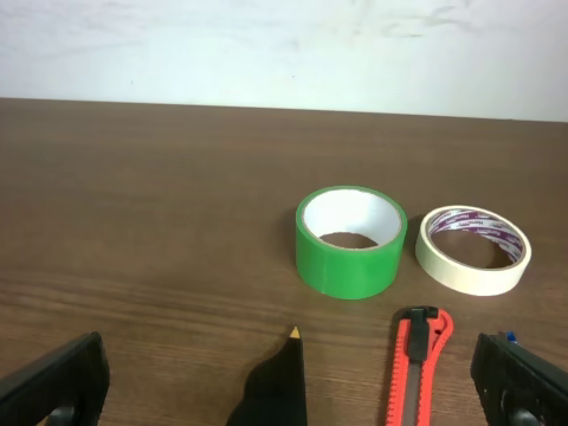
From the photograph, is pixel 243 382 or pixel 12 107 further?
pixel 12 107

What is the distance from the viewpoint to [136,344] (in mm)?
278

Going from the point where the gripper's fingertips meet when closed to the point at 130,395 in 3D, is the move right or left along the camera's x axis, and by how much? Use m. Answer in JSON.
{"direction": "left", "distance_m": 0.101}

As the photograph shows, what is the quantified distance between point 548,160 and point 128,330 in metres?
0.512

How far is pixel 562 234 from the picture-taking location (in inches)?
14.32

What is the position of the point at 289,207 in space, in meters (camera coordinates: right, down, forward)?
(0.006, -0.006, 0.406)

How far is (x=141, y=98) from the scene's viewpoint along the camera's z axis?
640mm

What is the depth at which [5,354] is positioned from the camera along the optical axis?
275 millimetres

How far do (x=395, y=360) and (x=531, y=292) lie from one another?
14.3 cm

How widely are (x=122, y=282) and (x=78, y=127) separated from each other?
0.353 m

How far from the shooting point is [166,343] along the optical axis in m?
0.278

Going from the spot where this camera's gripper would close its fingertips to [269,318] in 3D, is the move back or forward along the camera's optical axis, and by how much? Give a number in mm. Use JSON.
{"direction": "forward", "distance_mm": 199}

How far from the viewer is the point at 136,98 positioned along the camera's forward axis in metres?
0.641

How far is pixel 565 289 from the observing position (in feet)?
1.016

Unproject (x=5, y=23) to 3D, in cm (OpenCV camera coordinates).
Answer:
(-42.7, -29.1, 59.3)

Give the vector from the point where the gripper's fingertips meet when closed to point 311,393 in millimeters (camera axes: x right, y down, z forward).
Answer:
(16, 81, 151)

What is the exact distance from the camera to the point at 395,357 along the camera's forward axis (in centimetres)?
25.6

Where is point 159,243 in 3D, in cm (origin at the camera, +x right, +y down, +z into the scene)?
(-11.8, 2.8, 36.5)

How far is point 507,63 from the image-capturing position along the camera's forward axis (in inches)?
20.81

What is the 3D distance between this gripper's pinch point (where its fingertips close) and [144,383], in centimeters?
20.1

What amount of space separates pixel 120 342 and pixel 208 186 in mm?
206

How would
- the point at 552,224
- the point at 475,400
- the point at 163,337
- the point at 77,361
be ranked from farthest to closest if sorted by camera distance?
the point at 552,224 → the point at 163,337 → the point at 475,400 → the point at 77,361

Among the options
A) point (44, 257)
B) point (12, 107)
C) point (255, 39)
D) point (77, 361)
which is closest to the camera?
point (77, 361)

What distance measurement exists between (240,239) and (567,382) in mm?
313

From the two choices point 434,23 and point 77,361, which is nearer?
point 77,361

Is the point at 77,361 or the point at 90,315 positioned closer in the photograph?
the point at 77,361

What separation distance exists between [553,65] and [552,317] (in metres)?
0.407
